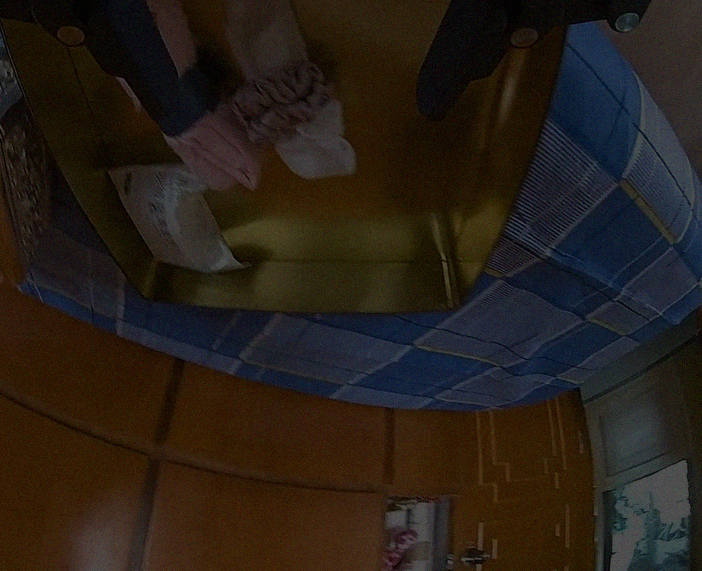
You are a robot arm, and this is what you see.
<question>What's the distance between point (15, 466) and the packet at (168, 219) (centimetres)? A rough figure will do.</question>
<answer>45</answer>
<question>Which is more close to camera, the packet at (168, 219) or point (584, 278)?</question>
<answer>packet at (168, 219)</answer>
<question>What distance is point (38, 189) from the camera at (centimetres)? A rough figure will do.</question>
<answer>21</answer>
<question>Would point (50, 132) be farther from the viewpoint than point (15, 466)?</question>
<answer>Nope.</answer>
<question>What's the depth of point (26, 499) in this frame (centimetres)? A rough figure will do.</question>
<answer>32</answer>
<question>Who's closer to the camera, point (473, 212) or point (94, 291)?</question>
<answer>point (473, 212)</answer>
